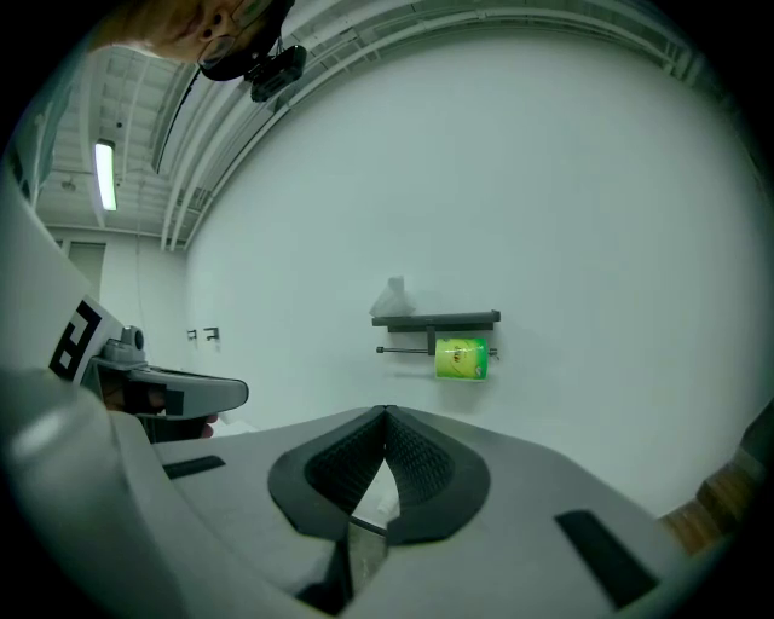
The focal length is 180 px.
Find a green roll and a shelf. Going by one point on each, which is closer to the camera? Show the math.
Green roll: at (460, 359), depth ≈ 34.6 cm
Shelf: at (435, 320), depth ≈ 38.3 cm
Compare the depths: 34.6 < 38.3
Closer to the camera: green roll
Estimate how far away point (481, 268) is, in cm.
42.3
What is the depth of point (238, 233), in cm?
101.2
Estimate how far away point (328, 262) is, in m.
0.63
